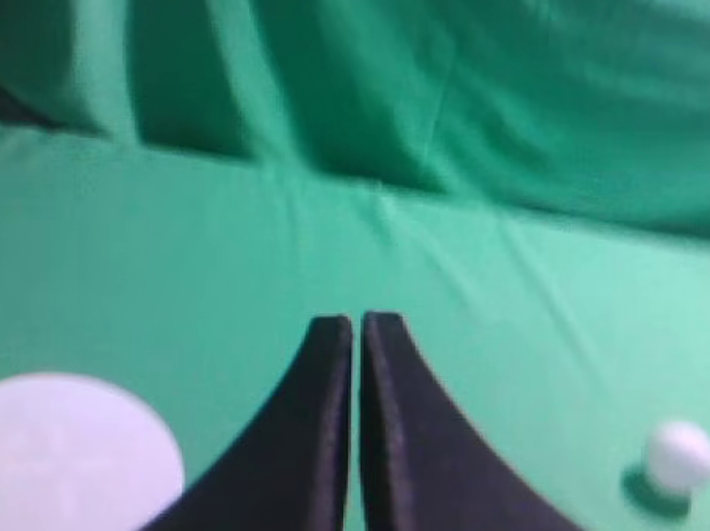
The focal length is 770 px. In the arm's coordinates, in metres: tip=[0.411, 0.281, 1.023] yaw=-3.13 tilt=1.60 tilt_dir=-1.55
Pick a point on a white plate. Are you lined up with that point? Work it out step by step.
White plate: pixel (52, 465)
Where the gripper would land if lowered straight down: below the picture
Error right in the picture ≈ -0.083 m
Error up in the picture ≈ 0.196 m
Picture right, in the arm's axes = (cos(yaw), sin(yaw)) = (cos(-3.13), sin(-3.13)) = (-1.000, -0.012)
Picture up, in the arm's axes = (-sin(yaw), cos(yaw)) = (0.012, -1.000)
Move = error right × picture right + error up × picture up = -0.083 × (-1.000, -0.012) + 0.196 × (0.012, -1.000) = (0.085, -0.195) m
Goal = tip + move = (0.411, 0.281) + (0.085, -0.195) = (0.496, 0.086) m
Length of the move = √(0.085² + (-0.195)²) = 0.213 m
Lined up (within 0.02 m)? 0.213 ≥ 0.02, so no
